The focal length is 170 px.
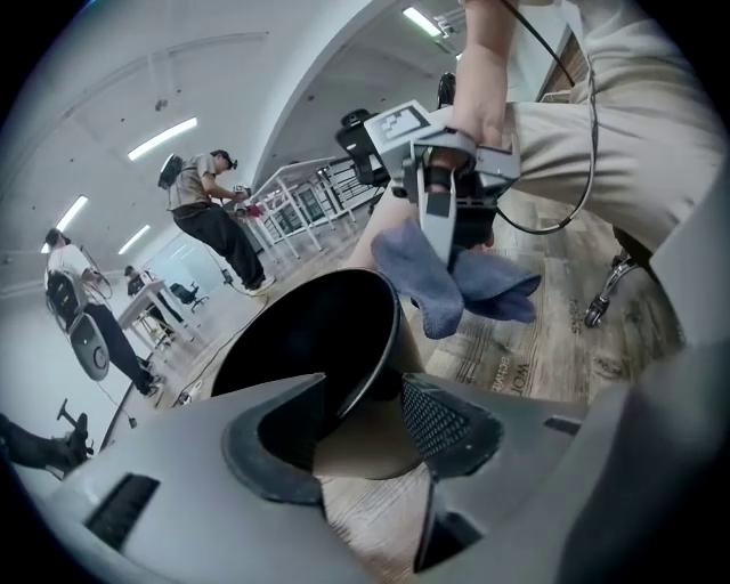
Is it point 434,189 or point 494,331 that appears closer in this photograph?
point 434,189

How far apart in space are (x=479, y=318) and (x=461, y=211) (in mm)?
287

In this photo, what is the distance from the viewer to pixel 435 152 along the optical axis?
0.405 ft

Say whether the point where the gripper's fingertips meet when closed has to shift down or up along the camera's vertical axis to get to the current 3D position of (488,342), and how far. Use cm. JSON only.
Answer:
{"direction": "down", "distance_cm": 5.2}

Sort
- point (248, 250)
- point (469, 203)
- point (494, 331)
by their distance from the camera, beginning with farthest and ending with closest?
point (248, 250)
point (494, 331)
point (469, 203)

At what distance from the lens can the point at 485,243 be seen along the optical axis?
0.178 meters

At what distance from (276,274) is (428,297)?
1.820 meters

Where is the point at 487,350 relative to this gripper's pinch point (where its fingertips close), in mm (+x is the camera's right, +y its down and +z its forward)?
(232, 65, 182)

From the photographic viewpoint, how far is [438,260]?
132 mm

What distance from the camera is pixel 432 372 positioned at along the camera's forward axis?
12.24 inches

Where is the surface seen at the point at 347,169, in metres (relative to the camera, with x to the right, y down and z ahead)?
(-0.325, -2.051, 2.531)

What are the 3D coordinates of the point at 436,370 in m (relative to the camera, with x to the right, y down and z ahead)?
(0.138, 0.156, 0.311)

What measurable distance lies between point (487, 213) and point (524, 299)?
0.354 feet

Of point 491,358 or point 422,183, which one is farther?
point 491,358

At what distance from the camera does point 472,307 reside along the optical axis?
0.445 ft

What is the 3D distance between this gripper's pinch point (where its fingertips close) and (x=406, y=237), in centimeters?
11.0

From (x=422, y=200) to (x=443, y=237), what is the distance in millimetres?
37

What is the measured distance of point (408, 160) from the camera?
141 mm

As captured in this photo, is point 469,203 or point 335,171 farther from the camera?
point 335,171

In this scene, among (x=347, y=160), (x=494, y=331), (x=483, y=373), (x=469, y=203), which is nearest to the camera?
(x=469, y=203)

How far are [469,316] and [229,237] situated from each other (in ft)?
5.167

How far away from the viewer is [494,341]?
298mm

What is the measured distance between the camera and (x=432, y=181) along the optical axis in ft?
0.440

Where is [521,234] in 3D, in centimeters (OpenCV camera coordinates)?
(59.9, -22.1, 51.6)

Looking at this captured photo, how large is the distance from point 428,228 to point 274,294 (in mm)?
1254

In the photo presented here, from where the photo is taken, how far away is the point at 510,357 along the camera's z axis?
258 mm

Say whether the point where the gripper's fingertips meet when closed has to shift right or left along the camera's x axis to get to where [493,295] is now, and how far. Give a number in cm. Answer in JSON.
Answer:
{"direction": "right", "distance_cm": 9.0}
